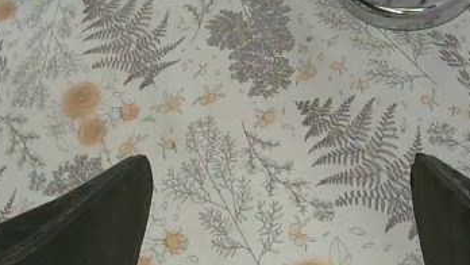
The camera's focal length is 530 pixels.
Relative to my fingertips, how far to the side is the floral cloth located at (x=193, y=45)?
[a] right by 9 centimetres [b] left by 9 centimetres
b
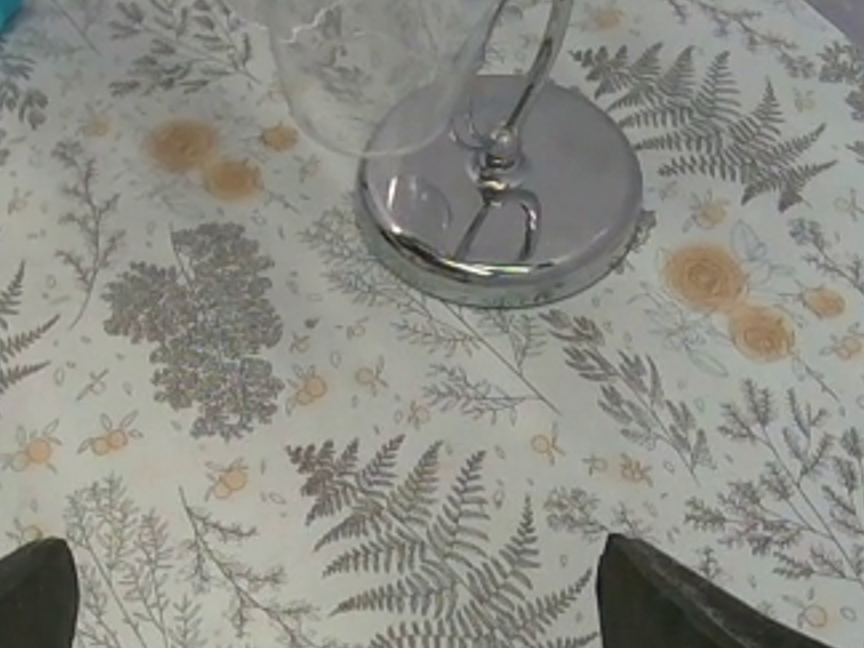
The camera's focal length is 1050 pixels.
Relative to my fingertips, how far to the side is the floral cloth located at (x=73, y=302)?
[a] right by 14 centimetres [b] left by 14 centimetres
b
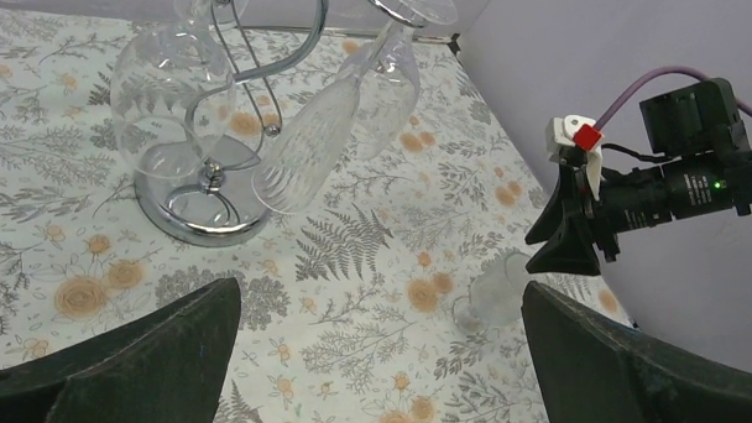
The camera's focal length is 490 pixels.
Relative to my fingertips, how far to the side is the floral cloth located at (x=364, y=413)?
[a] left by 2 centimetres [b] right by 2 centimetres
a
